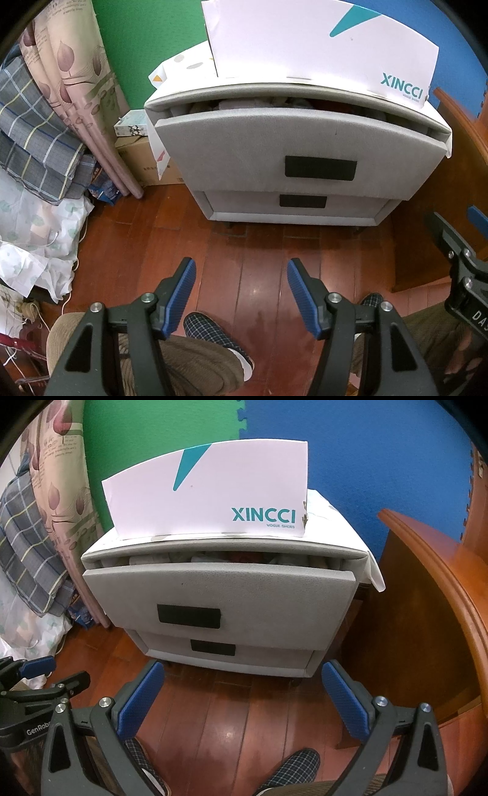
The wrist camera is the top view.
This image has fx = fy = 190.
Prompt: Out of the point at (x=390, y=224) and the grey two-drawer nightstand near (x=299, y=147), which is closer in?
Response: grey two-drawer nightstand near (x=299, y=147)

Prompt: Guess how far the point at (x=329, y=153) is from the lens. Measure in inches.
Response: 9.2

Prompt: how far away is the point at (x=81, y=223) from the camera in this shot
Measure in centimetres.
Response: 57.6

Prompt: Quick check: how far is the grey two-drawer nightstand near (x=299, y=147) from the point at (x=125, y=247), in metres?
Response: 0.645

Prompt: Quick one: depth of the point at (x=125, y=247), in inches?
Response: 22.8

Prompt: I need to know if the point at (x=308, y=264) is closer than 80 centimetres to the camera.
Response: Yes.

